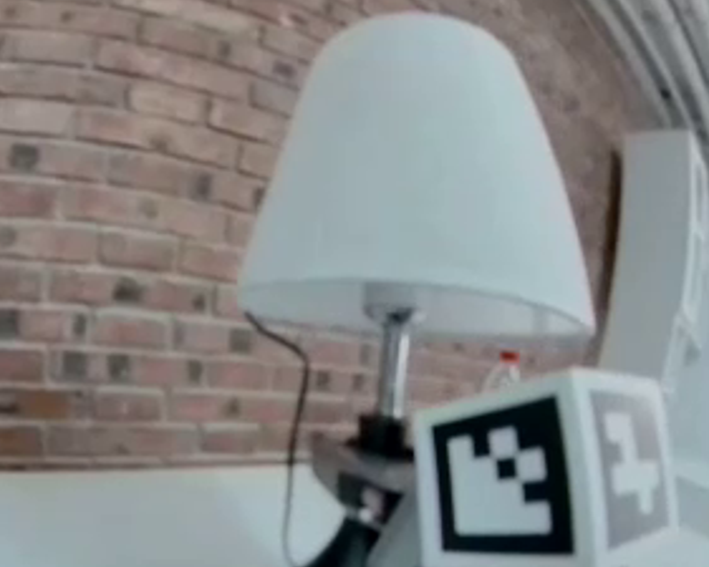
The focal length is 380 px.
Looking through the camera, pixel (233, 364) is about 59 cm away.
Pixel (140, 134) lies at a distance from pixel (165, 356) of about 33 cm.
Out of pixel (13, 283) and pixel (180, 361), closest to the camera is pixel (13, 283).
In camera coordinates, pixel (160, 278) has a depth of 52 cm.
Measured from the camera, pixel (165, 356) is 52 cm away.
